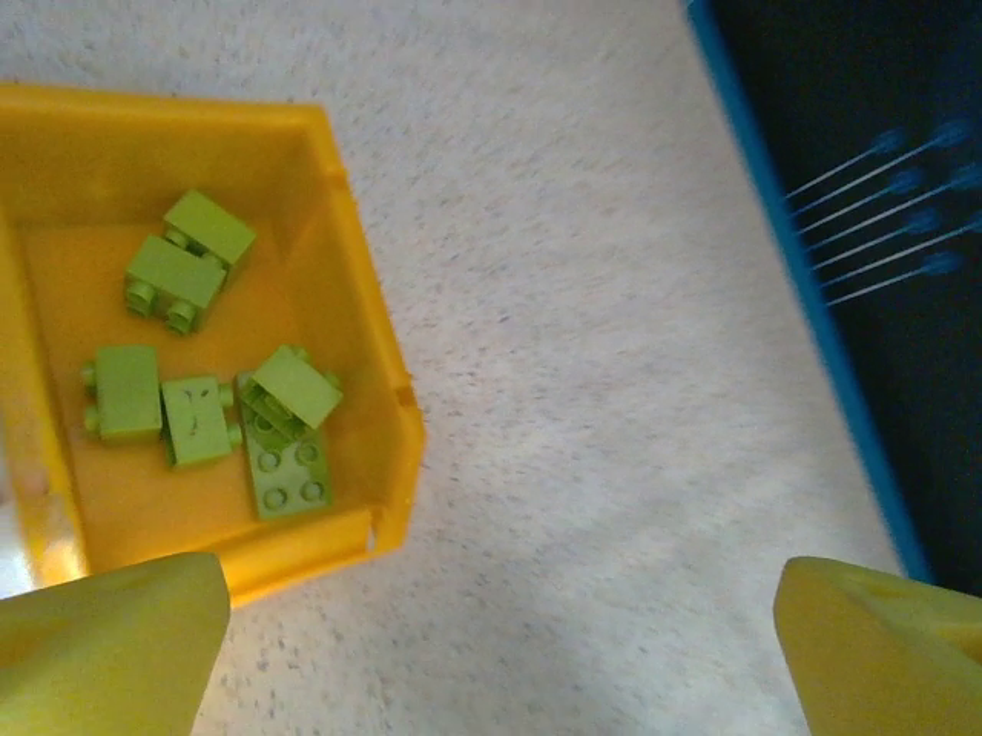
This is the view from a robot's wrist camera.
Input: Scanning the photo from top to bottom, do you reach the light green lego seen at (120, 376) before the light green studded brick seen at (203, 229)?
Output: no
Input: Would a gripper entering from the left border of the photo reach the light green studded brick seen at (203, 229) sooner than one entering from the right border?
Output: yes
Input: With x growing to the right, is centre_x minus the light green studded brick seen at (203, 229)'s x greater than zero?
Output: yes
